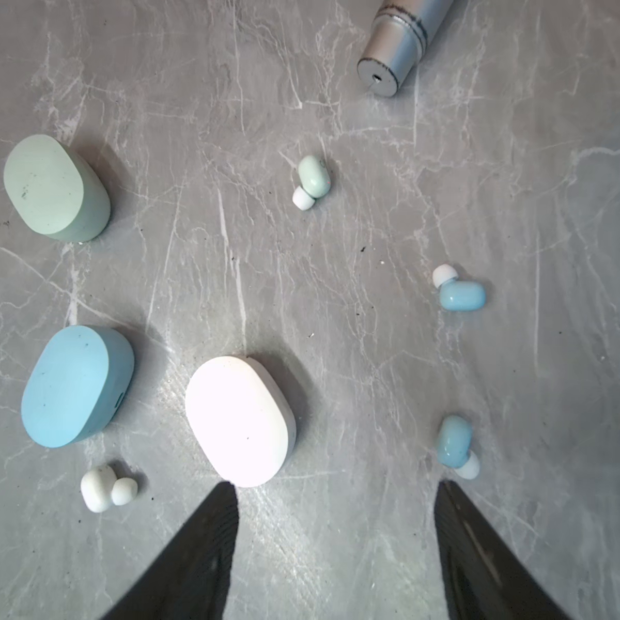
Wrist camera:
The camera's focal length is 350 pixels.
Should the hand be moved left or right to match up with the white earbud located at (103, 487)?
left

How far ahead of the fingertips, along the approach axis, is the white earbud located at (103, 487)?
2.3 inches

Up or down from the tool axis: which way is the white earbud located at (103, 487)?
down

